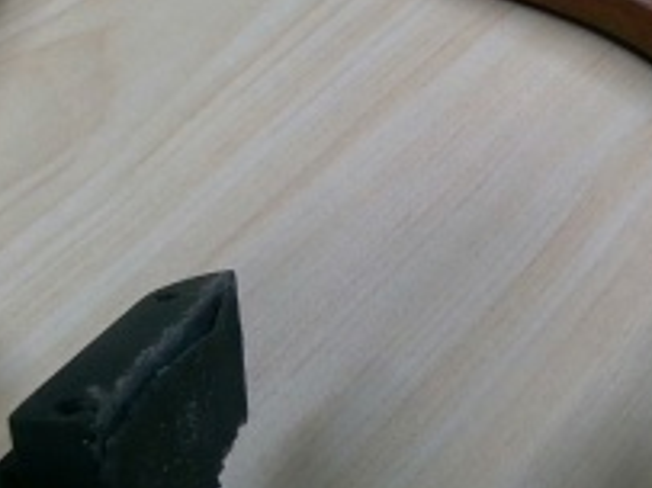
1. farther from camera: point [178, 11] than point [158, 226]? Return a boolean.
True
2. What's the depth of point [27, 306] in this frame? I need it in centimetres. Number only.
13.9
3. depth check: point [184, 409] beyond point [335, 69]? Return a boolean.
False
4. quick check: point [27, 274] or point [187, 319] closer to cam?
point [187, 319]
5. Find the distance between point [158, 226] and point [184, 409]. I need it in centimetres. Number only.
7.0
6. What is the true 3D distance from point [27, 274] to point [187, 319]? I need it in centimetres. Number only.
7.1
